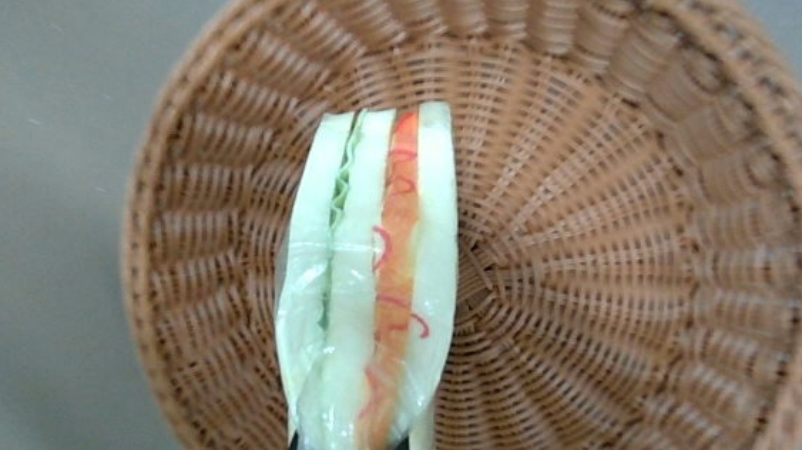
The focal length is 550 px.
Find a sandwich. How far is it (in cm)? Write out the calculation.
Pixel: (369, 296)
Edges: (278, 348), (449, 348)
Span in the image = 449 - 278 = 171 px
Physical span ≈ 4.5 cm
Distance = focal length * physical span / span in the image = 550 * 4.5 / 171 = 14.5 cm
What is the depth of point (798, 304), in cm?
20.2
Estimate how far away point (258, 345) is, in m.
0.290
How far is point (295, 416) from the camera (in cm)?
13.6
